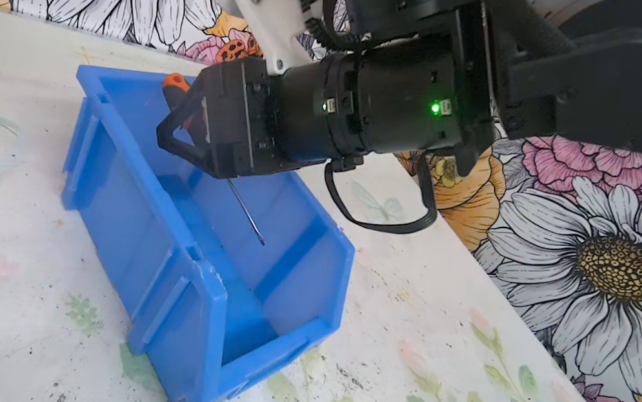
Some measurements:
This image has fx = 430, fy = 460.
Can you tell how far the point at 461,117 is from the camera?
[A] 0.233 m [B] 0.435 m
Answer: A
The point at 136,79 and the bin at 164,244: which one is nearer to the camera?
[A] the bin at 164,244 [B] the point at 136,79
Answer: A
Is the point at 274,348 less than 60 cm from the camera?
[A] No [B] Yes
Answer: B
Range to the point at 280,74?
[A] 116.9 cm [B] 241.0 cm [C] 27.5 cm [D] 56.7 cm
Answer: C
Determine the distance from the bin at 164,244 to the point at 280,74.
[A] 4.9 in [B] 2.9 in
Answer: A
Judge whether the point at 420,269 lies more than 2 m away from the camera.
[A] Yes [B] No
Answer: B
